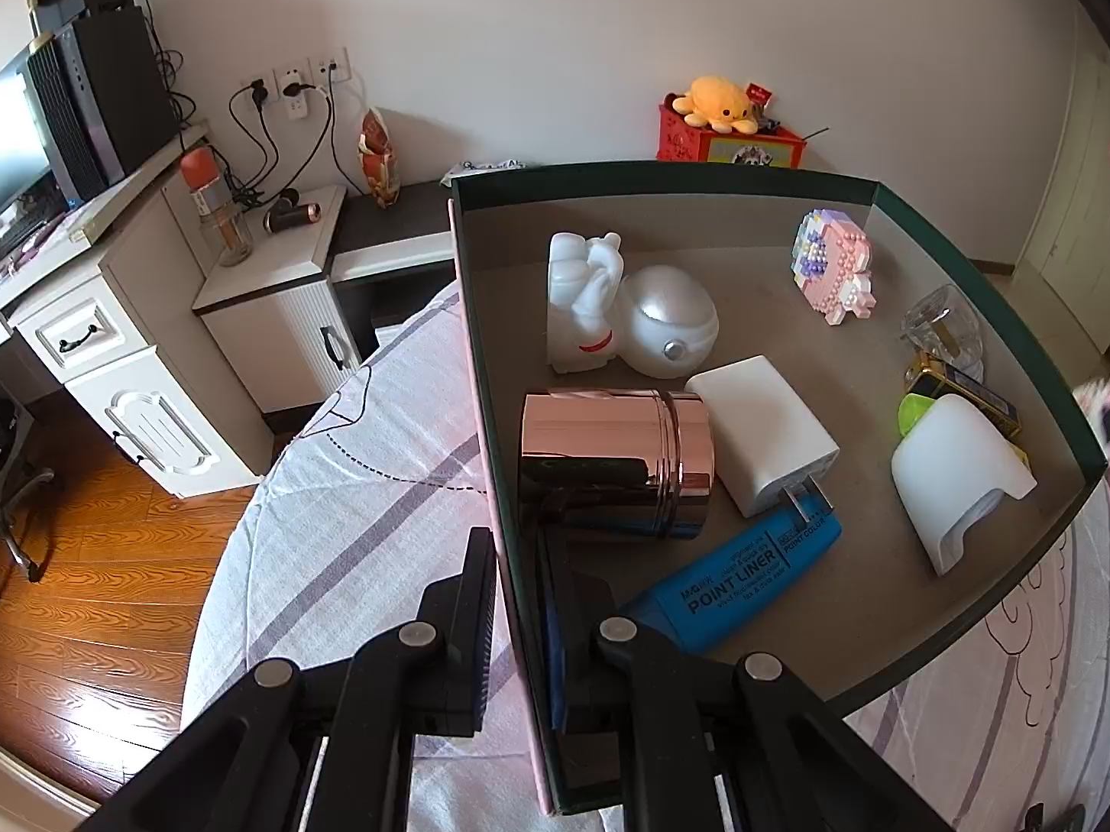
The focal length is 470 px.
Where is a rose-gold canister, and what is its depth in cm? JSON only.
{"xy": [612, 460], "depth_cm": 12.0}
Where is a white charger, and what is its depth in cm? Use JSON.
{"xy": [769, 439], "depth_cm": 13.8}
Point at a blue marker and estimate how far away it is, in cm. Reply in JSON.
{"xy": [713, 594], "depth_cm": 12.0}
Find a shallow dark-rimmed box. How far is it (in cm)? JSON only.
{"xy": [871, 612], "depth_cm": 11.8}
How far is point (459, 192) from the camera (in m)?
0.200
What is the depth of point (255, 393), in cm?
99.5
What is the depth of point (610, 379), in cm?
18.3
